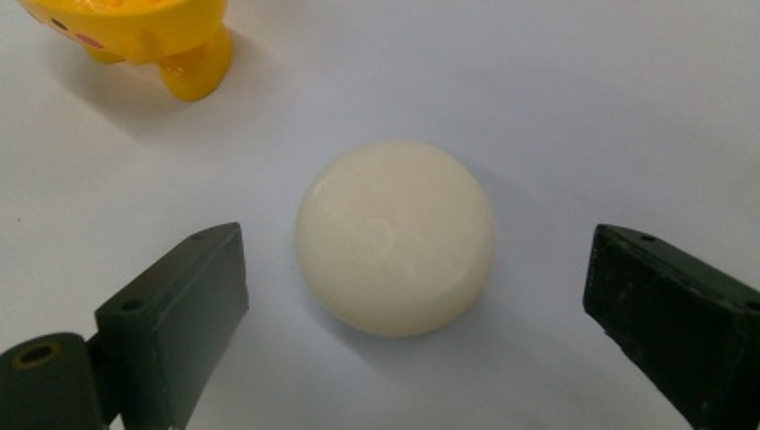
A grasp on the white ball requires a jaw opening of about 0.06 metres.
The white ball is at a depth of 0.12 metres.
